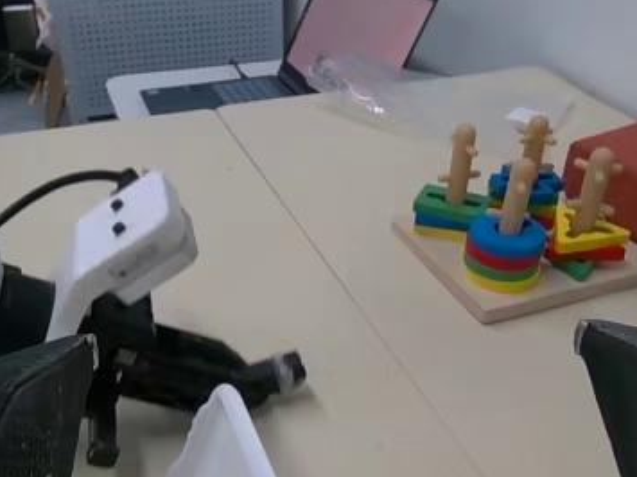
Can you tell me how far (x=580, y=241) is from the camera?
0.476m

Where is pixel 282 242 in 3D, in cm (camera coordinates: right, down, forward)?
(-2.7, 0.4, 52.3)

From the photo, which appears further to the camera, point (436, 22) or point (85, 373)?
point (436, 22)

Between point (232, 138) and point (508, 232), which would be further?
point (232, 138)

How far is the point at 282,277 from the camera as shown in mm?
486

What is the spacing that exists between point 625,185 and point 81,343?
516mm

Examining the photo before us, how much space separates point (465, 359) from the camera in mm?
425

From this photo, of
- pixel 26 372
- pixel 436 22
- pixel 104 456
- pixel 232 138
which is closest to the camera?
pixel 26 372

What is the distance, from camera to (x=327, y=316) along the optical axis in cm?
45.1

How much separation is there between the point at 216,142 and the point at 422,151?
0.193 meters

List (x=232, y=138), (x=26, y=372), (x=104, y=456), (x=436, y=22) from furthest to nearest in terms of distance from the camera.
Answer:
(x=436, y=22), (x=232, y=138), (x=104, y=456), (x=26, y=372)

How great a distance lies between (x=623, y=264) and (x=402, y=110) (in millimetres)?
294

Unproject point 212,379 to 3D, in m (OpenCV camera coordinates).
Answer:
(-0.052, 0.069, 0.342)

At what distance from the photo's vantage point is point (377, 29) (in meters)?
1.105

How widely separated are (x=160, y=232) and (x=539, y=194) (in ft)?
1.060

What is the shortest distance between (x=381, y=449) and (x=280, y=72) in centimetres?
101.6

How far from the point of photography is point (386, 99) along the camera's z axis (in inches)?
28.97

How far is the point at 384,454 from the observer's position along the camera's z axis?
1.164 ft

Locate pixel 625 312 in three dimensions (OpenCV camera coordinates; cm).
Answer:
(20.1, 4.9, 47.4)

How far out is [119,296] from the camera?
288mm

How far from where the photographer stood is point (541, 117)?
509mm

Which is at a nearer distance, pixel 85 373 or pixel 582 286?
pixel 85 373

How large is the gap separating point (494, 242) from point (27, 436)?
0.408 metres
